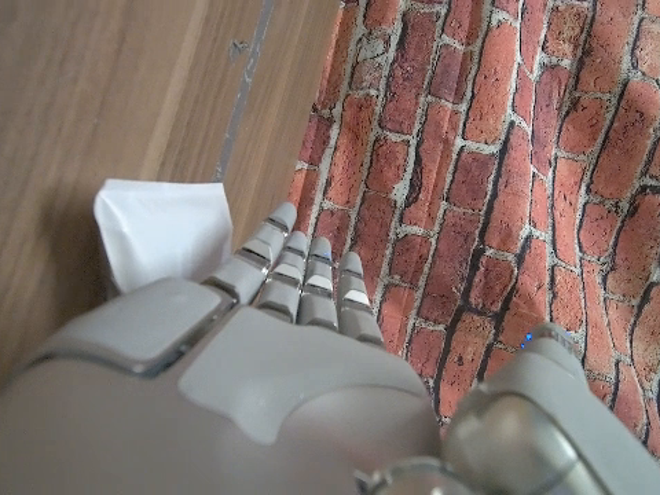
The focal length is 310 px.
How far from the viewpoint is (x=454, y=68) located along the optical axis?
1.614 feet

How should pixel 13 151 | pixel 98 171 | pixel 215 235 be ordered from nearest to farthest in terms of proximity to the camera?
pixel 13 151
pixel 98 171
pixel 215 235

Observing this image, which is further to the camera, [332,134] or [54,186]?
[332,134]

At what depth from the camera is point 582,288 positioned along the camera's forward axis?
19.28 inches

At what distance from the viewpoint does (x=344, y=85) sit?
538mm

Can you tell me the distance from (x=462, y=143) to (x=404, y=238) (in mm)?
167

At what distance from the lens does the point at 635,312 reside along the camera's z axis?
1.667ft

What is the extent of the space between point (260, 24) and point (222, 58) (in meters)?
0.07

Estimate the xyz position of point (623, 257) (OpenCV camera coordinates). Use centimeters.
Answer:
(52.0, 1.7, 50.8)

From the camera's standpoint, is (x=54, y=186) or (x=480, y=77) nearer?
(x=54, y=186)

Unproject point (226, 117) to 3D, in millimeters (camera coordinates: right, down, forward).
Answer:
(-76, -89, 235)

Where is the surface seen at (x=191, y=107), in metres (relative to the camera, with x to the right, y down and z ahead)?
(-0.081, -0.076, 0.189)

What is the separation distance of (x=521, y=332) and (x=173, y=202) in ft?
1.76

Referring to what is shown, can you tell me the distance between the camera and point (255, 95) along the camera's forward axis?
0.912 ft

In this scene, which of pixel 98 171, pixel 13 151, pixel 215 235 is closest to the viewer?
pixel 13 151

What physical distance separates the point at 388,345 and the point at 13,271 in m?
0.50

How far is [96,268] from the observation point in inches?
5.72

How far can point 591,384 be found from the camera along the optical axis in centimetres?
46.4

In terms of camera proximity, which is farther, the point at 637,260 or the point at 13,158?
the point at 637,260

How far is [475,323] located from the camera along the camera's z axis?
50.4 centimetres

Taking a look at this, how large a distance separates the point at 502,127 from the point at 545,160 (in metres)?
0.11

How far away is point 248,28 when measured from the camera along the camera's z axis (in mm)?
236

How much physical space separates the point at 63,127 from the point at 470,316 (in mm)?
533
